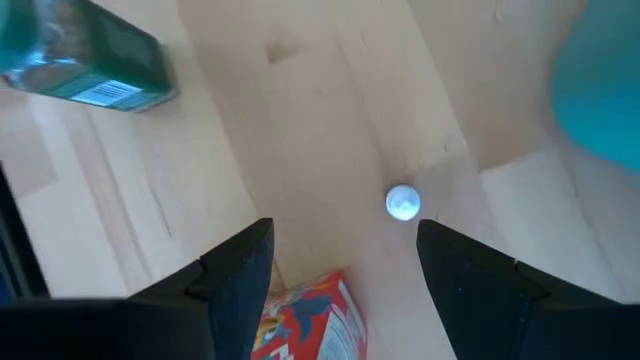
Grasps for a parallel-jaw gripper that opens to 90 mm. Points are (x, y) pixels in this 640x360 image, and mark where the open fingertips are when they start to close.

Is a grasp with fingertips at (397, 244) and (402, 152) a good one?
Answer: Yes

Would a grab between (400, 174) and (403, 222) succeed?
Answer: Yes

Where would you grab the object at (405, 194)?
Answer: [[373, 217], [428, 179]]

